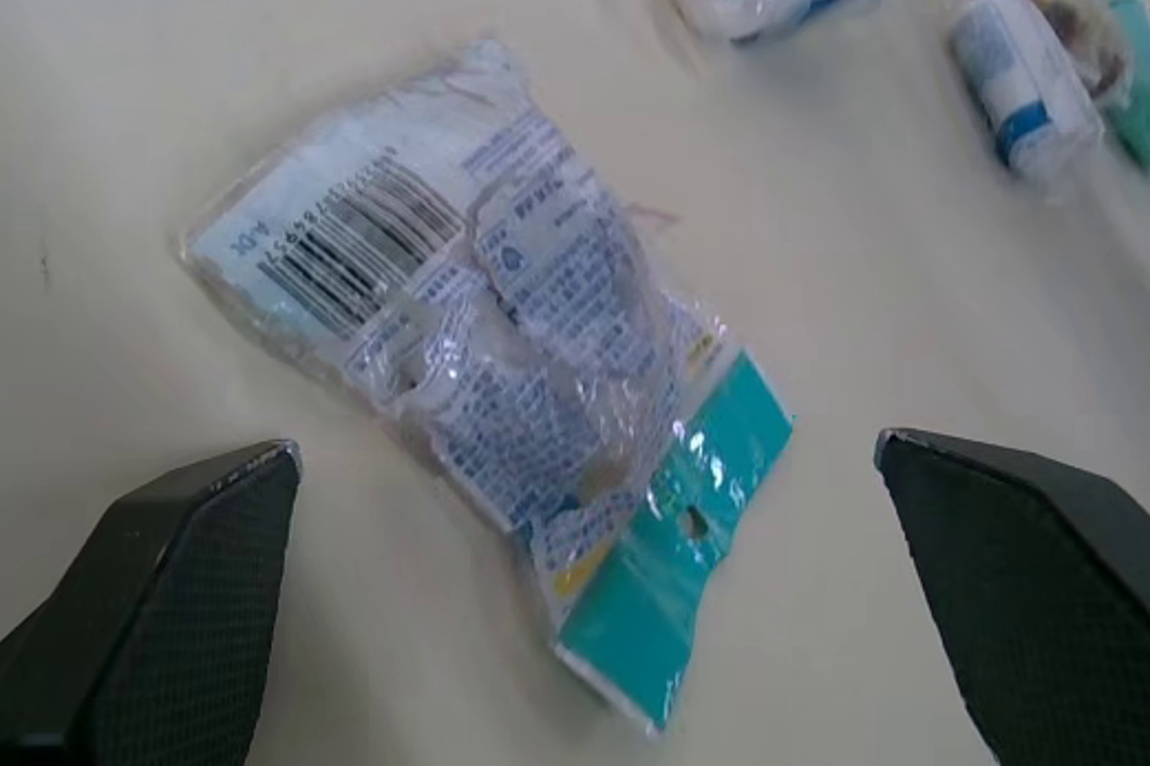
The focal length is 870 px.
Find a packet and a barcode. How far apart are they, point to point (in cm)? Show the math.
Packet: pixel (429, 248), depth ≈ 12.0 cm
Barcode: pixel (356, 248), depth ≈ 11.3 cm
Difference across the image ≈ 0.9 cm
Depth difference = 12.0 - 11.3 = 0.7 cm
Distance = √(difference across the image² + depth difference²) = √(0.9² + 0.7²) = 1.1 cm
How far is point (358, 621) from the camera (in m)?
0.099
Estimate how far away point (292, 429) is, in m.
0.103
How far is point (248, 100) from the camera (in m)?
0.113
